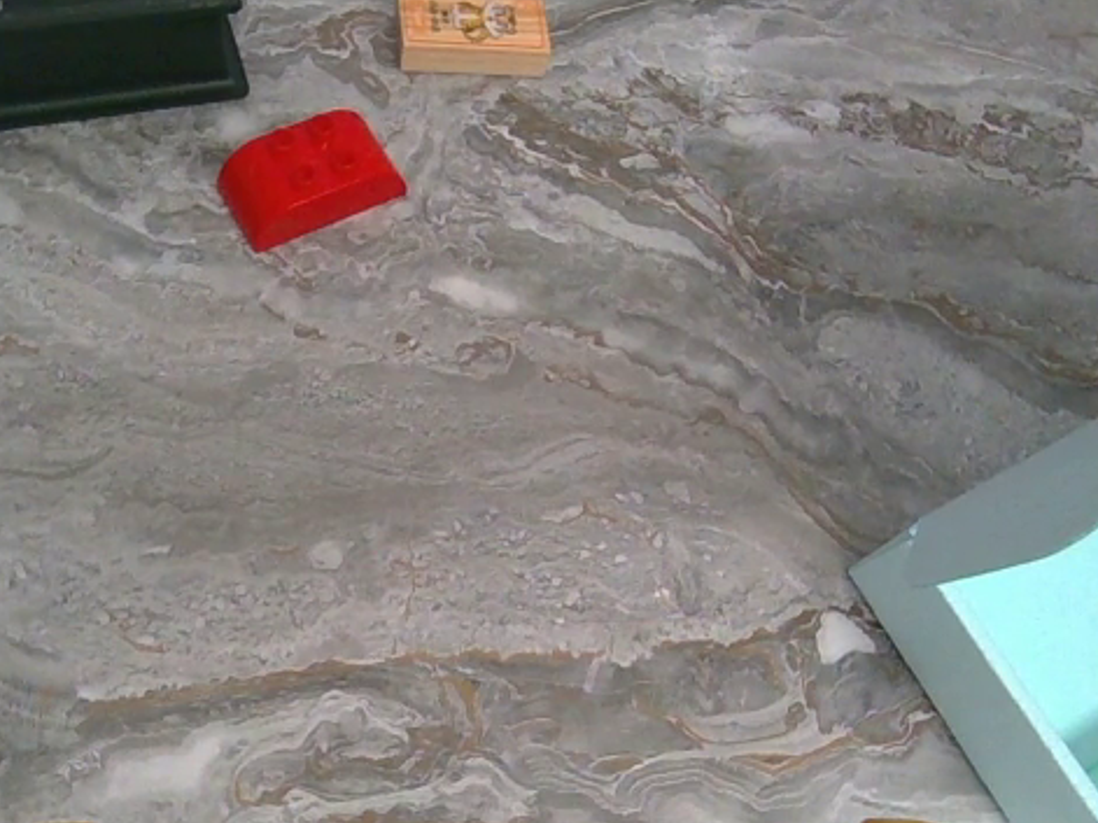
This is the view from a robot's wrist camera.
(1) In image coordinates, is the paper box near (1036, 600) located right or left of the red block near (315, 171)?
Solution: right
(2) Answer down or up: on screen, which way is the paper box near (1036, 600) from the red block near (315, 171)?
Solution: down
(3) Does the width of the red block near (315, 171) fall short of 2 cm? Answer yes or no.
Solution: no
